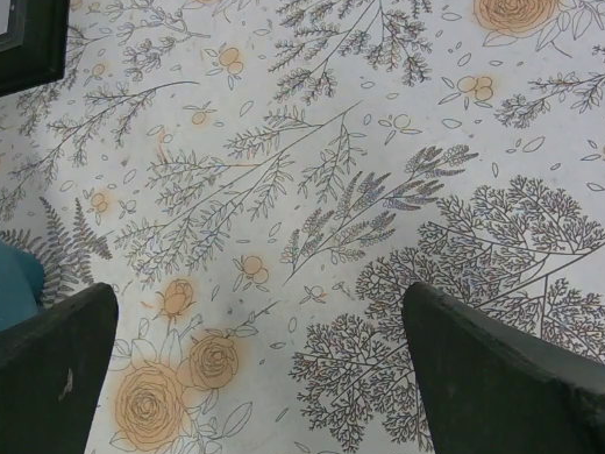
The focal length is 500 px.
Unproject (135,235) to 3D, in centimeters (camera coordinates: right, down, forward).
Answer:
(-9.6, 0.5, 28.1)

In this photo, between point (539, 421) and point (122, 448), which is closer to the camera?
point (539, 421)

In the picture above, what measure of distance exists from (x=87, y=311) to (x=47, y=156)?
0.233 metres

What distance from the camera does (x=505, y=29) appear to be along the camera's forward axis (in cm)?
26.5

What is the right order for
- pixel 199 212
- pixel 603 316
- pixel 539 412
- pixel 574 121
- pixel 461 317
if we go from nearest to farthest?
1. pixel 539 412
2. pixel 461 317
3. pixel 603 316
4. pixel 574 121
5. pixel 199 212

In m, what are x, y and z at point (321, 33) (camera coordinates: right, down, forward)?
(0.010, -0.111, 0.291)

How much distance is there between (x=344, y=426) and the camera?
0.227 meters

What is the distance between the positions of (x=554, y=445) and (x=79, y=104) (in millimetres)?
325

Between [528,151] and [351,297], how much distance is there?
0.107 meters

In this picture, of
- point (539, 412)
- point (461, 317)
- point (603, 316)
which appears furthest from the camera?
point (603, 316)

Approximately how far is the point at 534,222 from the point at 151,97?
0.738 feet

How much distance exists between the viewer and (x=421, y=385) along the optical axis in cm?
13.6

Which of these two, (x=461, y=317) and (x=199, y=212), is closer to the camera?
(x=461, y=317)

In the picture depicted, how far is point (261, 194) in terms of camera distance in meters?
0.270

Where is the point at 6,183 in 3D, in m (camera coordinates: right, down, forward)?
(-0.195, -0.029, 0.316)

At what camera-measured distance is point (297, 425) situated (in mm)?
232

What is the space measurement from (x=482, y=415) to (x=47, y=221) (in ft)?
0.918

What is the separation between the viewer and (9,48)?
298 mm

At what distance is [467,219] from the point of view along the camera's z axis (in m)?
0.242

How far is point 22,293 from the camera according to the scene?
0.249 m

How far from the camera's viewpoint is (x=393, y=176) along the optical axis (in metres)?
0.256

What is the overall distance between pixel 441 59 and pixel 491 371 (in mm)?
210

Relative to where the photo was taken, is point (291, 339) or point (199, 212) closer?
point (291, 339)
